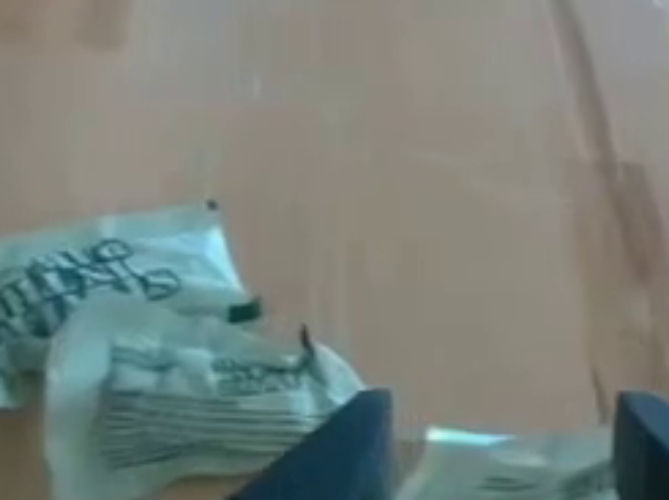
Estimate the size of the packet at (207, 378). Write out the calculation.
Physical size ≈ 4.4 cm
Endpoints: (44, 417), (332, 349)
Size in the image = sqrt((332 - 44)^2 + (417 - 349)^2) = 296 px
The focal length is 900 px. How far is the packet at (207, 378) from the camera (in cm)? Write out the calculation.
Distance from the camera = focal length * physical size / size in the image = 900 * 4.4 / 296 = 13.4 cm
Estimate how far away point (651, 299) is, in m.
0.178
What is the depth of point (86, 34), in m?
0.173
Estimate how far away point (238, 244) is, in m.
0.158
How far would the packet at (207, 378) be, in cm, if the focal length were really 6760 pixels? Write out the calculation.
Distance from the camera = focal length * physical size / size in the image = 6760 * 4.4 / 296 = 100.5 cm
